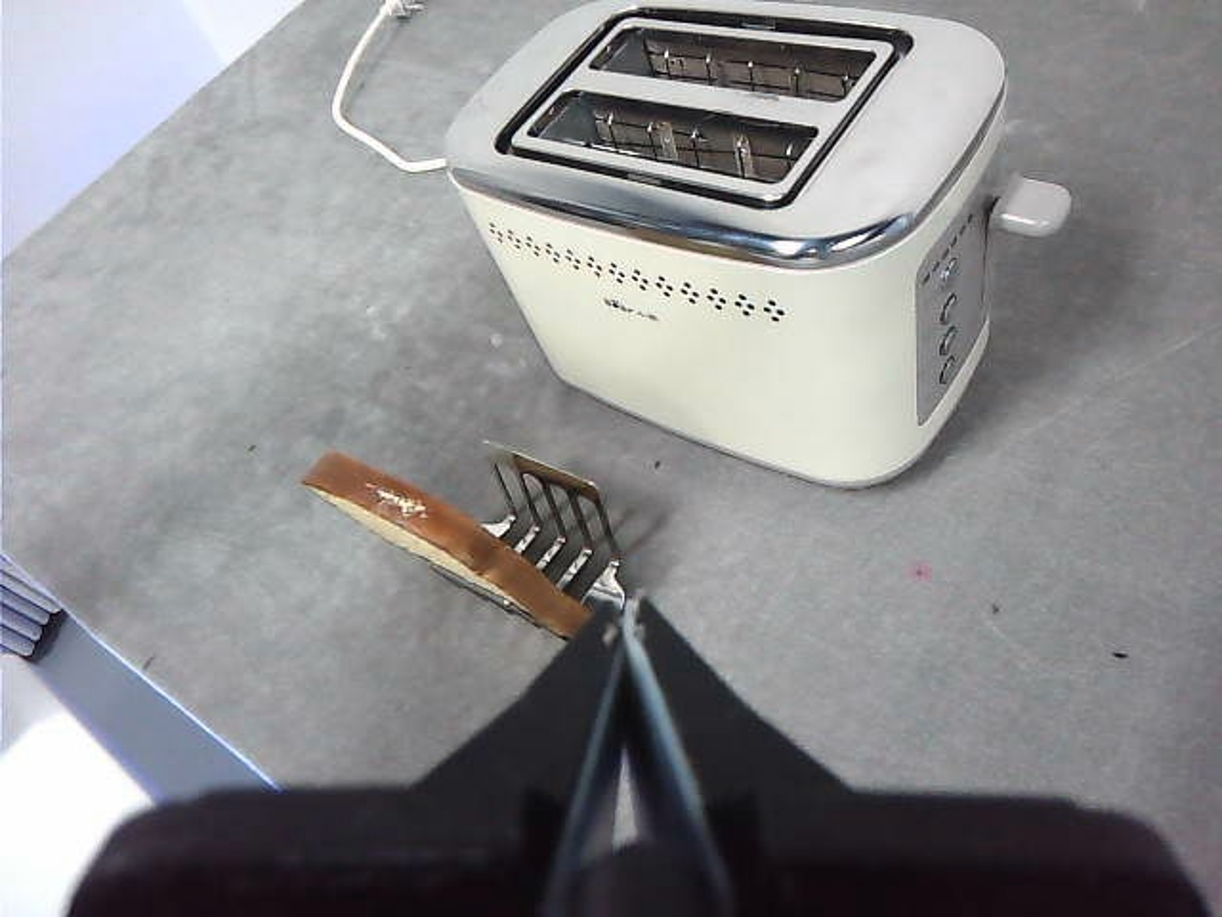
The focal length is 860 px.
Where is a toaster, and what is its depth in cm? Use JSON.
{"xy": [745, 287], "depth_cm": 35.3}
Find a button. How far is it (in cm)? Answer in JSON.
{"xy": [1032, 203], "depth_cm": 36.7}
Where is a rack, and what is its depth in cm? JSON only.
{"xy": [556, 518], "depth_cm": 49.5}
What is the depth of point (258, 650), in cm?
51.6
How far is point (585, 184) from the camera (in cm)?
38.0
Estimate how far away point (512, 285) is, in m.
0.479
